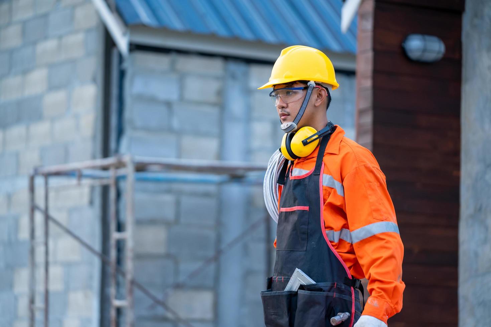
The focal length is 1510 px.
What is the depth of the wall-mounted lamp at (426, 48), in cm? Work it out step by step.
Edge pixels: (401, 45), (445, 50)
Actual size ≈ 28.6 cm
Size in the image = sqrt((445 - 401)^2 + (50 - 45)^2) = 44 px
Depth = focal length * actual size / size in the image = 1510 * 28.6 / 44 = 981.5 cm
